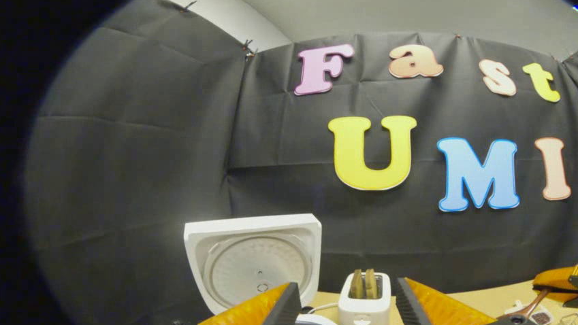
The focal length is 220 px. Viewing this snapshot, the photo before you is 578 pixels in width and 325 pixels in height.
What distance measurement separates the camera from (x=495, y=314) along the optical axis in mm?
270

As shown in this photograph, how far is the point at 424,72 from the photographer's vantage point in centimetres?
77.6

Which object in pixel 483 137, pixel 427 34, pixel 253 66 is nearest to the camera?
pixel 483 137

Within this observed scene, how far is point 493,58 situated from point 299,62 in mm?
1023

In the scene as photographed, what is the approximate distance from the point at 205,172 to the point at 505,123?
134.4 centimetres

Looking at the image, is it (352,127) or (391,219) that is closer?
(391,219)

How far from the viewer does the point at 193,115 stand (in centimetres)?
92.0

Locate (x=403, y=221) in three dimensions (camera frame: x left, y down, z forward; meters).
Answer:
(-0.438, 0.260, 0.727)

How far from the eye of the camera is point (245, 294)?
1.176 feet

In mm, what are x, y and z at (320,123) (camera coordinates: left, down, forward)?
(-136, -200, 955)

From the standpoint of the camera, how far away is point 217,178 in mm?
1006

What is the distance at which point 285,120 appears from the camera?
103.2 centimetres

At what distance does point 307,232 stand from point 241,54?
50.51 inches

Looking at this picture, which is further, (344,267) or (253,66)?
(253,66)

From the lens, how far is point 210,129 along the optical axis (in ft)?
3.292

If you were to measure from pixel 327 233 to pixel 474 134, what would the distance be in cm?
78.3

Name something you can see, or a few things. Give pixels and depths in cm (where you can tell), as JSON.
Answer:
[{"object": "white toaster", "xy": [365, 306], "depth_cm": 39.4}, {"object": "wooden spoon", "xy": [531, 306]}]

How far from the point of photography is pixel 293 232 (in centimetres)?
38.9
